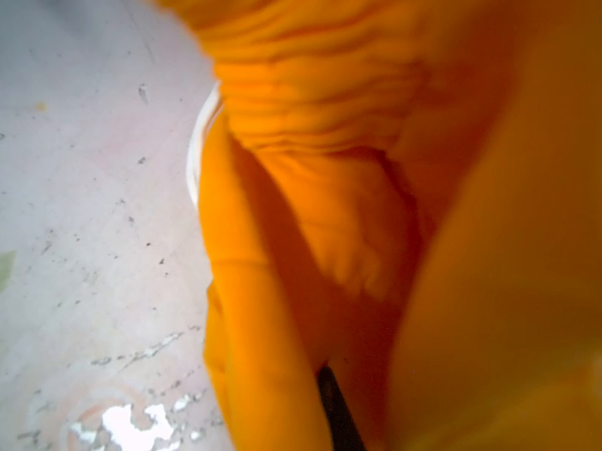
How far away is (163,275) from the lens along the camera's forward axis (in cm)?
11.4

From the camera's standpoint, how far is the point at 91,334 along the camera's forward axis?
4.17 inches

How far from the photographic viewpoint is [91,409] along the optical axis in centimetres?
10.1

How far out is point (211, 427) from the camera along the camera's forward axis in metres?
0.106

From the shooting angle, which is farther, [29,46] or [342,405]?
[29,46]

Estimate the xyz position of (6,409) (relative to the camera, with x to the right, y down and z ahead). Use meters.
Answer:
(-0.114, 0.067, 0.097)

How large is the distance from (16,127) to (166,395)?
131mm

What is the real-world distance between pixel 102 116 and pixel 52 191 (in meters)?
0.040

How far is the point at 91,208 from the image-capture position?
0.115 m

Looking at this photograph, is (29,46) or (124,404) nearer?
(124,404)

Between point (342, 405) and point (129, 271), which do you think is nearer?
point (342, 405)

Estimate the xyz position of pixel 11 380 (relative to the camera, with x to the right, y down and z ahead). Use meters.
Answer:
(-0.114, 0.057, 0.099)

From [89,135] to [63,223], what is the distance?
4.0cm

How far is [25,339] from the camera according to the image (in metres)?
0.102

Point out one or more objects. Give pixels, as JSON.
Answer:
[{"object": "orange shorts", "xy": [444, 195]}]

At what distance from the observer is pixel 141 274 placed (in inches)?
4.46

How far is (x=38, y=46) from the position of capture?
0.126m

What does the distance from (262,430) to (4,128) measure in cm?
16.2
